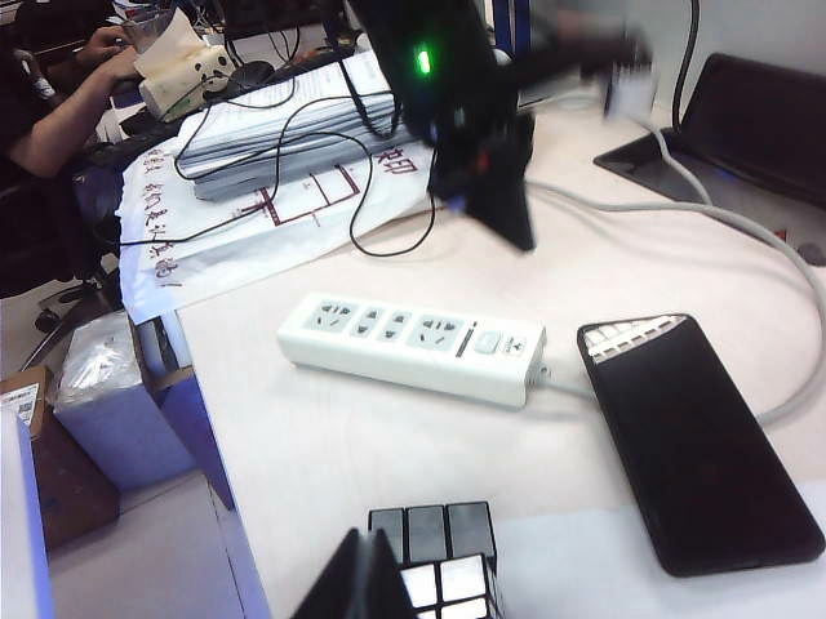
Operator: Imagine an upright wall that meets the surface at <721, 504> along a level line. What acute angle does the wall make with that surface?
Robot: ~86°
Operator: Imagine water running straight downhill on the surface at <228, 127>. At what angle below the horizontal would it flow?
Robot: ~1°
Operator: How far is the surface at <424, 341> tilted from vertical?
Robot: ~89°
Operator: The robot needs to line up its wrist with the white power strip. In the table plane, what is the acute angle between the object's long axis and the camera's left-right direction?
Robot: ~23°
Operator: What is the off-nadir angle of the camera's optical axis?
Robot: ~51°
